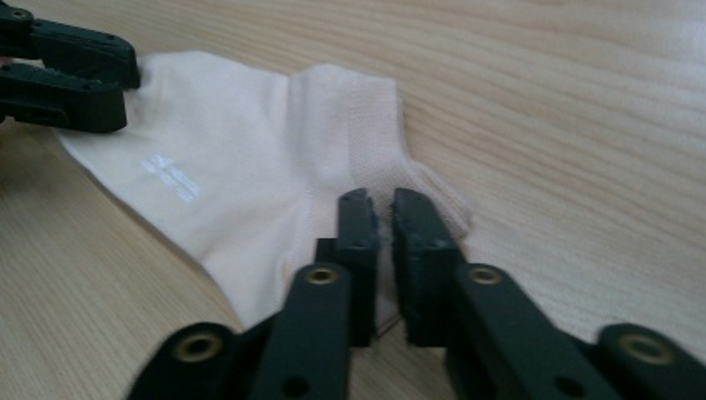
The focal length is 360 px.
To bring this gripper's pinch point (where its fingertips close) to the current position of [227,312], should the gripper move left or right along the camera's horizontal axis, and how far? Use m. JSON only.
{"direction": "left", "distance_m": 0.044}

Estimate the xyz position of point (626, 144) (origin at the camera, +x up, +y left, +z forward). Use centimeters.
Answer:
(1.7, -8.6, 11.2)

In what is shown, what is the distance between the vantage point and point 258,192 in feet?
0.390

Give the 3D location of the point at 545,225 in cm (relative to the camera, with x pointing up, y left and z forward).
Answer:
(-0.8, -5.7, 10.7)

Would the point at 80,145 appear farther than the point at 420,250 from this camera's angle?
Yes

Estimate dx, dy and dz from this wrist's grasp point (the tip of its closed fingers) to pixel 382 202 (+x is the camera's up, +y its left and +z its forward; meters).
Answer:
(0.006, 0.001, -0.015)

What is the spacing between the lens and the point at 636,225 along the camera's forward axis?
10.0 cm

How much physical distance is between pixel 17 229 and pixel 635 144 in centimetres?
25.6

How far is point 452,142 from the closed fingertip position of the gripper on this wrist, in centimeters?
4.2

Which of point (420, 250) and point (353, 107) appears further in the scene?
point (353, 107)

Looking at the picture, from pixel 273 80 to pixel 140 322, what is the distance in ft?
0.351

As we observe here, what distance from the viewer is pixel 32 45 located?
0.164 metres

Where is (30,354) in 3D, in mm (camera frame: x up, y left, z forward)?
(-58, 120, 134)

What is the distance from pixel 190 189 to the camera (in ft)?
0.441

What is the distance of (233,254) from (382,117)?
0.060 m

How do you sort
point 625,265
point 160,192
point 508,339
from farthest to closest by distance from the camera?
1. point 160,192
2. point 625,265
3. point 508,339

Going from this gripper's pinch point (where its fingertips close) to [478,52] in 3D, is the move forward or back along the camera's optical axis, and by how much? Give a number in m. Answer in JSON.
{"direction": "forward", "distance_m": 0.034}

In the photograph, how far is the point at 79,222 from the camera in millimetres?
162

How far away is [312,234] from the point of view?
99mm

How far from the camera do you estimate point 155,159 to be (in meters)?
0.155

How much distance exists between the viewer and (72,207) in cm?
16.8

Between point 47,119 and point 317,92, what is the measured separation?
12.3 centimetres

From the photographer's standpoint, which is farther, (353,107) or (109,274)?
(109,274)

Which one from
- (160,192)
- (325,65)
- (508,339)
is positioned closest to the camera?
(508,339)

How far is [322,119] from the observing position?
0.371 feet

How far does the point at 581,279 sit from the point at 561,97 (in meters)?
0.065
